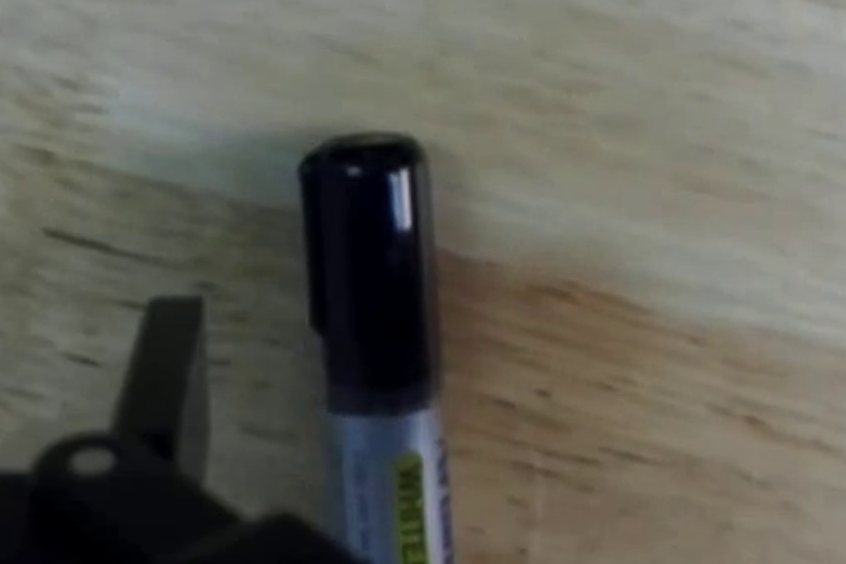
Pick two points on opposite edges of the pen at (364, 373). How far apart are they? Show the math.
Actual size ≈ 1.6 cm
Opposite edges: (324, 376), (433, 368)
Apparent size = sqrt((433 - 324)^2 + (376 - 368)^2) = 109 px
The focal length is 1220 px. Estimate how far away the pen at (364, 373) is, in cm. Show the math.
Distance = focal length * actual size / apparent size = 1220 * 1.6 / 109 = 17.9 cm
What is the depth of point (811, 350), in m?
0.193
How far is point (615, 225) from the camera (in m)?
0.190
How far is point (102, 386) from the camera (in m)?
0.195
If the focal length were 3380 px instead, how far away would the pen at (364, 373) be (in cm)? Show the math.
Distance = focal length * actual size / apparent size = 3380 * 1.6 / 109 = 49.6 cm
